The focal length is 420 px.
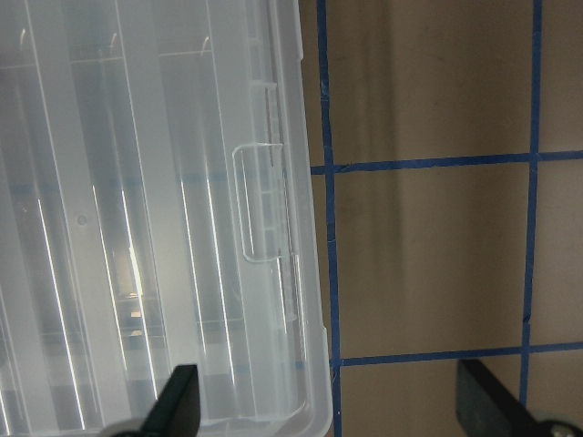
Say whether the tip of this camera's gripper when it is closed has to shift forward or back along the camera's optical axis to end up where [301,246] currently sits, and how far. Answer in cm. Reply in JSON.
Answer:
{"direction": "forward", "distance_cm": 15.6}

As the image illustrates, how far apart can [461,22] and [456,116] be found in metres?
0.101

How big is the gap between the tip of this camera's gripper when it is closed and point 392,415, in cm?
43.9

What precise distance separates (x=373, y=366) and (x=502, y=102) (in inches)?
13.69

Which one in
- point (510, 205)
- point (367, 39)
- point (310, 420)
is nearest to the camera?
point (310, 420)

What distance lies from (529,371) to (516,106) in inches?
13.02

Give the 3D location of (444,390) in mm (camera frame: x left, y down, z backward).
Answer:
(-188, 222, -533)

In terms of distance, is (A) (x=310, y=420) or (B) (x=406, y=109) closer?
(A) (x=310, y=420)

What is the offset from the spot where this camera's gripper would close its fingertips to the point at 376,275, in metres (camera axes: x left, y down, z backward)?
(-0.085, 0.012, -0.345)

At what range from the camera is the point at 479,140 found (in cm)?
48.1

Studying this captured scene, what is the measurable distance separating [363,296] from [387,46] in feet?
0.942

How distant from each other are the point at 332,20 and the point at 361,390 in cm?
43.9

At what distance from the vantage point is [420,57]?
46.4 cm

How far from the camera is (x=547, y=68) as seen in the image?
1.539 ft

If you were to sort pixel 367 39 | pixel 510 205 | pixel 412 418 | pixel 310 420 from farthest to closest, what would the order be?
pixel 412 418 > pixel 510 205 > pixel 367 39 > pixel 310 420

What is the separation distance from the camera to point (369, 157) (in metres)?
0.481

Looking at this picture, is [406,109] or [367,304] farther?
[367,304]

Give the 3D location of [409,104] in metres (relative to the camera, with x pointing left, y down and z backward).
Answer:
(-0.126, -0.125, -0.472)

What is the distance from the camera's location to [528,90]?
18.62 inches

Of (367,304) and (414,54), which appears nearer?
(414,54)

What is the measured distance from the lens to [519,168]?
0.488 m

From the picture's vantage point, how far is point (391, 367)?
0.525 meters

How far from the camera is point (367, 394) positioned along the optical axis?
53.1 centimetres

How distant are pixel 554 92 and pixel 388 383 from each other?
1.301ft

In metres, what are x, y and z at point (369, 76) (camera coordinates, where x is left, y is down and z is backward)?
(-0.080, -0.154, -0.466)

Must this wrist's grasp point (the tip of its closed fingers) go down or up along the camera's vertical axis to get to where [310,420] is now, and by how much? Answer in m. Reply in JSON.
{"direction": "down", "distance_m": 0.122}

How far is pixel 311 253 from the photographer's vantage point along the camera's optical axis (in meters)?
0.316
